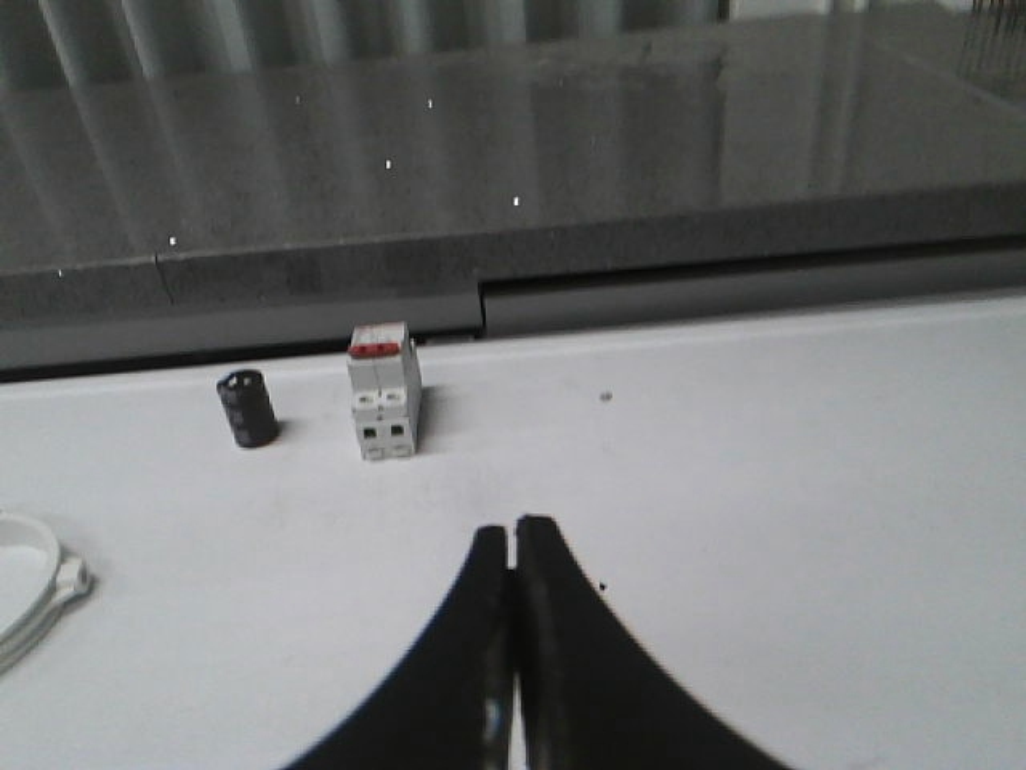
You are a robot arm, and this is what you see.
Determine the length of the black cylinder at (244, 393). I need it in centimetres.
I'd put the black cylinder at (244, 393) at 5.2 cm.

